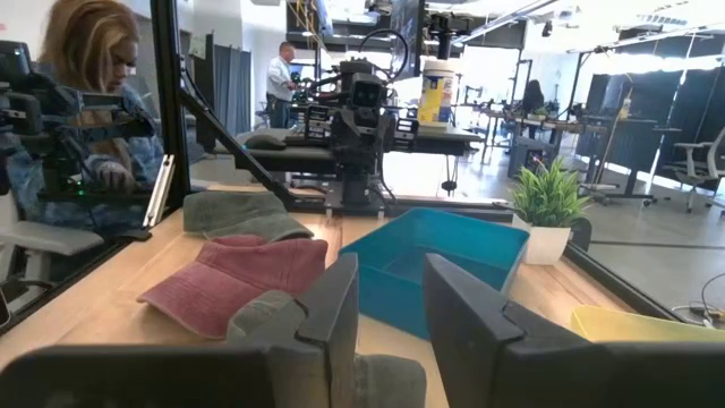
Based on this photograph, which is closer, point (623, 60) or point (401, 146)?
point (401, 146)

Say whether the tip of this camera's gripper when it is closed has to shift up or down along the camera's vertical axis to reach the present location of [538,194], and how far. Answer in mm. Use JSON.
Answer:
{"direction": "up", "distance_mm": 38}

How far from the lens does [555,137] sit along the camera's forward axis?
450.3 cm

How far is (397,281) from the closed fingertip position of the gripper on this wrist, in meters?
0.287

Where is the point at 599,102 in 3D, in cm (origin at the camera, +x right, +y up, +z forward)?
(298.7, 129.6, 453.9)

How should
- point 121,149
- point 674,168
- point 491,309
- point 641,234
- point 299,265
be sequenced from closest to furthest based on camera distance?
point 491,309, point 299,265, point 121,149, point 641,234, point 674,168

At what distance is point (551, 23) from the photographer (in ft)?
15.085

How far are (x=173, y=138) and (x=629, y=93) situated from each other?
17.525 ft

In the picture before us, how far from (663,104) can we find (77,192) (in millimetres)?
5618

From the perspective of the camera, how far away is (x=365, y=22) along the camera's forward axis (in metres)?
4.579

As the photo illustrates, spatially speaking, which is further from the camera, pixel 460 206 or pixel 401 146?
pixel 460 206

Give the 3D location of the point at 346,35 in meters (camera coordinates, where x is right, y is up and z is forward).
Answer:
(-0.172, 2.141, 4.595)

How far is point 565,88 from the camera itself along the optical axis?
15.352 feet

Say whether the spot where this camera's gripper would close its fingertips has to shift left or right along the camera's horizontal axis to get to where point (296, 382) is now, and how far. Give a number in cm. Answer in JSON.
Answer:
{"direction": "left", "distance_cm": 1.7}

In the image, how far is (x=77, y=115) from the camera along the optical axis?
28.49 inches

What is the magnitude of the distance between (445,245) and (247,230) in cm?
32.4

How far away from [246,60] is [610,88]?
4546 mm

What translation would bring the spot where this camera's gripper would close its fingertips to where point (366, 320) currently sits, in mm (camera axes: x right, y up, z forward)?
(-3, -112, 314)

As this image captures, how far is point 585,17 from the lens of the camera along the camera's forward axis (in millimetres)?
4549

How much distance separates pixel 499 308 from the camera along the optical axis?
0.071m

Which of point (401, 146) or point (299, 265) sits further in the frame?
point (401, 146)

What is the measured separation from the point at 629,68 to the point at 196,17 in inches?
211.44

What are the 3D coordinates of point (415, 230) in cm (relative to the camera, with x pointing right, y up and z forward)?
(9.6, -4.1, 63.8)

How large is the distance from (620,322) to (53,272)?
2.201ft

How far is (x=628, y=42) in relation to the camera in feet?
14.552

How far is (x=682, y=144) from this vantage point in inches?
160.65

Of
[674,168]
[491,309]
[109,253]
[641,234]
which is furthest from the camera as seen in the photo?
[674,168]
